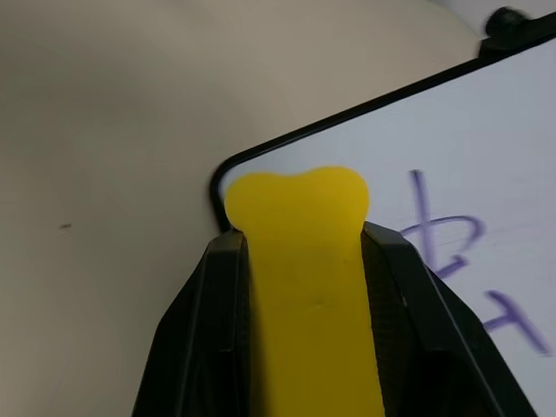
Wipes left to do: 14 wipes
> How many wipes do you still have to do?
14 wipes
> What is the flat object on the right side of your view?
It looks like a whiteboard with a black frame.
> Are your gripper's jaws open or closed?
Partly open, around something yellow.
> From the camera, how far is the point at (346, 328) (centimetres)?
8.6 centimeters
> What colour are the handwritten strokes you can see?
The handwritten strokes are purple.
